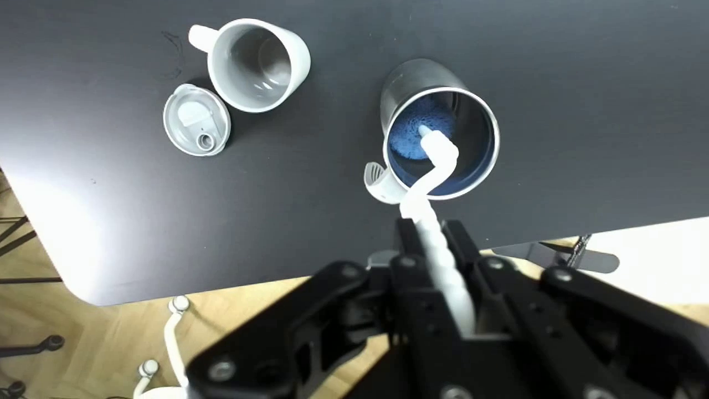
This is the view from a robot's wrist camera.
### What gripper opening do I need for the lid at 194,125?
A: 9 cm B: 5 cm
A

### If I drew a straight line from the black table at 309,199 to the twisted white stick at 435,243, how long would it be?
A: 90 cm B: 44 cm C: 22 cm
B

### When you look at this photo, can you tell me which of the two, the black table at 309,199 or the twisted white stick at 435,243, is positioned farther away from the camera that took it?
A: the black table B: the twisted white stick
A

